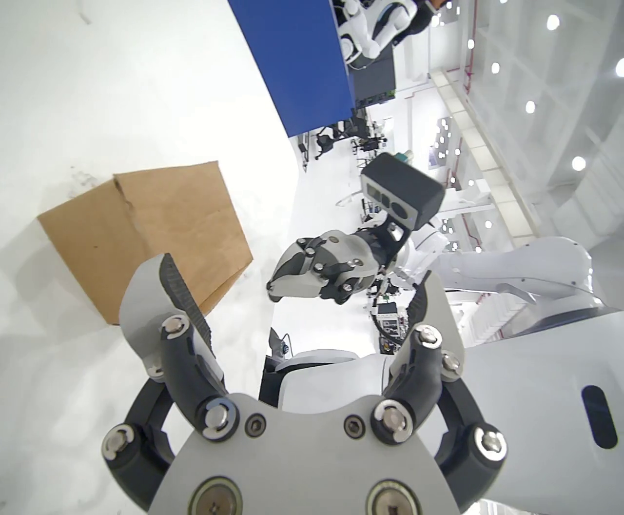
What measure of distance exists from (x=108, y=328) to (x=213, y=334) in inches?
4.23

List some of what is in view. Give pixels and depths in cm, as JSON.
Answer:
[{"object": "carton", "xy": [146, 228], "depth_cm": 11.8}]

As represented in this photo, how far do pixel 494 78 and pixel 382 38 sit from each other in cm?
636.8

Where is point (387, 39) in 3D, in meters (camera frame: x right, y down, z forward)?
(0.612, -1.646, 1.608)

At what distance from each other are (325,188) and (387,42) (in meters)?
2.091

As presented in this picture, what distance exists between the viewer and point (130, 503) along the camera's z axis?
0.487 ft

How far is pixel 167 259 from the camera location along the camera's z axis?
0.105m

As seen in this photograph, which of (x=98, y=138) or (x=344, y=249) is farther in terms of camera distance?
(x=344, y=249)

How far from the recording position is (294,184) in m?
0.529

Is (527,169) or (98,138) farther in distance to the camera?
(527,169)

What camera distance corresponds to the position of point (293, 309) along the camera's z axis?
2283 mm

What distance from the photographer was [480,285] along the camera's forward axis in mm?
449

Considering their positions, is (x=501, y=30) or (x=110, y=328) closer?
(x=110, y=328)

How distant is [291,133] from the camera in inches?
37.43

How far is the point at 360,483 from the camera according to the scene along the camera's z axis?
0.145ft

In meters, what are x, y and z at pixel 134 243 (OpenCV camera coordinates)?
(-0.089, -0.011, 0.120)

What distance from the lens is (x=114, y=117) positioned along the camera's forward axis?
172 millimetres

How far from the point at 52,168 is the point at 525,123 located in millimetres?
7796
